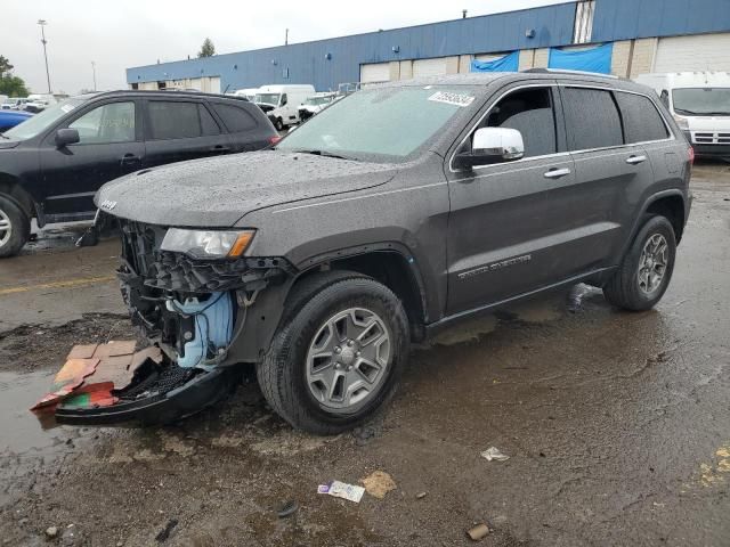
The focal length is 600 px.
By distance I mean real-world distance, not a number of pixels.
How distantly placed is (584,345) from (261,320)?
264cm

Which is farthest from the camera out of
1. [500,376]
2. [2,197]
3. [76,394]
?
[2,197]

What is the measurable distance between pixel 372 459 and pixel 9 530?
1538 mm

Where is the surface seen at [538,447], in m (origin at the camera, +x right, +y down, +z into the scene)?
(0.88, 0.88, 3.04)

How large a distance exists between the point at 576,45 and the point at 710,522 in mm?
29831

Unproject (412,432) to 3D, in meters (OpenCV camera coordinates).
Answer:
(0.25, 0.83, 3.14)

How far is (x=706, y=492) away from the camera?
268 centimetres

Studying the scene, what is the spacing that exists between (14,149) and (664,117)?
6.35 meters

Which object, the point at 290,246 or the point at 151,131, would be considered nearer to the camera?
the point at 290,246

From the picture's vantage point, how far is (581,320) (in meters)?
4.87

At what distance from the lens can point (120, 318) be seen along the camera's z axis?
15.3 feet

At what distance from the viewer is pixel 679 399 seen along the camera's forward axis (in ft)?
11.7

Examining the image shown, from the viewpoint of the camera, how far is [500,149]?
3.21m

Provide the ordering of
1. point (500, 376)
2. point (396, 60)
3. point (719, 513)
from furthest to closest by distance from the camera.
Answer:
point (396, 60)
point (500, 376)
point (719, 513)

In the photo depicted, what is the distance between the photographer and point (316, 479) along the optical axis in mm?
2742

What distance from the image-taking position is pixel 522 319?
486 centimetres

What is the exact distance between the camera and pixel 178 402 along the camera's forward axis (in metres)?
2.85

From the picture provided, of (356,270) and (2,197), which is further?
(2,197)

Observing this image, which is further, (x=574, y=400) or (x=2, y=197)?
(x=2, y=197)

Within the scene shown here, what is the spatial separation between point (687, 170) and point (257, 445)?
4.12 m

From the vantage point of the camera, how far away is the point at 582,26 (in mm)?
28000

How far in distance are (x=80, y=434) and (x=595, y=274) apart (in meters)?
3.54

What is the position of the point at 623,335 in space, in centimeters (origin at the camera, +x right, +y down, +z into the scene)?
(196, 47, 454)
